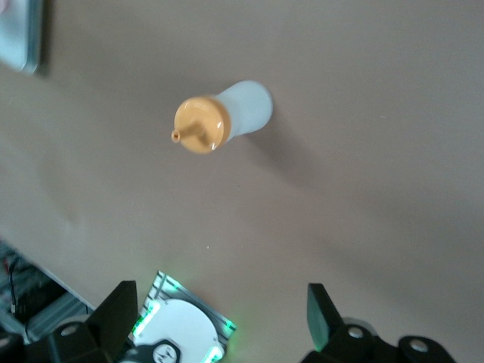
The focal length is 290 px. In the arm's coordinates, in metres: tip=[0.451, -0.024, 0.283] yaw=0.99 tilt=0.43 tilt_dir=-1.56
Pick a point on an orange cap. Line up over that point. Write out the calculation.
Orange cap: at (202, 119)
Going straight down, the gripper lands at: (305, 159)
Offset right in the picture ≈ -0.076 m
Offset up in the picture ≈ 0.074 m
Picture right, in the arm's axes = (cos(yaw), sin(yaw)) = (cos(0.99), sin(0.99)) = (0.549, 0.836)
Picture up, in the arm's axes = (-sin(yaw), cos(yaw)) = (-0.836, 0.549)
Move = offset right · picture right + offset up · picture up = -0.076 · (0.549, 0.836) + 0.074 · (-0.836, 0.549) = (-0.104, -0.023) m
New position = tip + move = (0.451, -0.024) + (-0.104, -0.023) = (0.347, -0.047) m
Length of the move = √((-0.104)² + (-0.023)²) = 0.107 m
Lined up before moving (within 0.02 m)? 0.107 ≥ 0.02, so no
